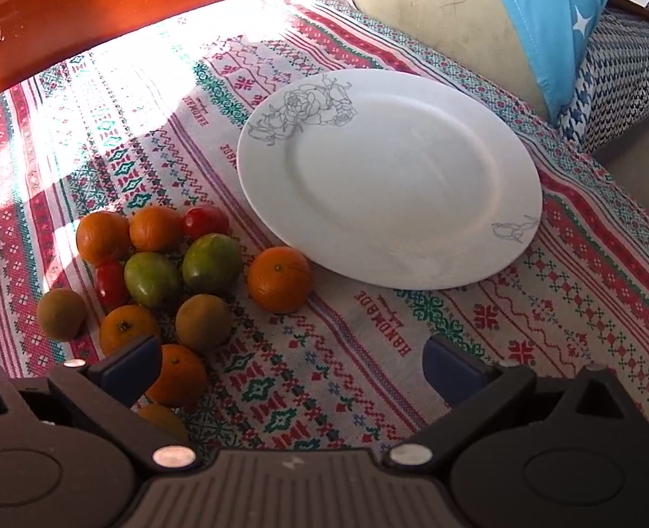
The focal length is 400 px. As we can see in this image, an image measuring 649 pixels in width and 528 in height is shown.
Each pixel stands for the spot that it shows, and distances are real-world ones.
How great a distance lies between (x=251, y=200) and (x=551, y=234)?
0.191 meters

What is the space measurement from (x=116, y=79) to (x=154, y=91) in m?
0.048

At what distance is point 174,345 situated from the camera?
167 millimetres

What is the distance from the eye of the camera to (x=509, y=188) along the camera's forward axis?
0.793ft

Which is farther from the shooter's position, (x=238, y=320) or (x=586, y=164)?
(x=586, y=164)

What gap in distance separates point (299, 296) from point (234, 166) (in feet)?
0.362

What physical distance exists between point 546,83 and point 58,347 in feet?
1.319

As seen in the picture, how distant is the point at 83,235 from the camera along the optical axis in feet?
0.617

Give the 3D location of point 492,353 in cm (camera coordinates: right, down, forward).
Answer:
(8.7, 4.6, 19.1)

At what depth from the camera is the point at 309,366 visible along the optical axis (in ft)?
0.602

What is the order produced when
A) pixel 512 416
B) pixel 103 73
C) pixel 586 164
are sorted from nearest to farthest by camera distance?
pixel 512 416
pixel 586 164
pixel 103 73

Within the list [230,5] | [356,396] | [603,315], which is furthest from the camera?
[230,5]

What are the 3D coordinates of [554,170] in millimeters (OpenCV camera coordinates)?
(179, -69, 268)

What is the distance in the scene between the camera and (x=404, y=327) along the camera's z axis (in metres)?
0.196

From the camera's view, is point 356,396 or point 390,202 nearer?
point 356,396

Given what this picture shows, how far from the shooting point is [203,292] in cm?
18.9

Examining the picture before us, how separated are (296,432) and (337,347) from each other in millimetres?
46

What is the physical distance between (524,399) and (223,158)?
0.758ft

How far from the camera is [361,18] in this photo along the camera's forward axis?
36.3 centimetres

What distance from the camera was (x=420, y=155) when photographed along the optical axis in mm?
262

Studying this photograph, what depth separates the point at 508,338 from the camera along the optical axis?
197 mm

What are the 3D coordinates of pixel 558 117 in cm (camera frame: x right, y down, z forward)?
(23.5, -14.0, 33.2)

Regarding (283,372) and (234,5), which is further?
(234,5)
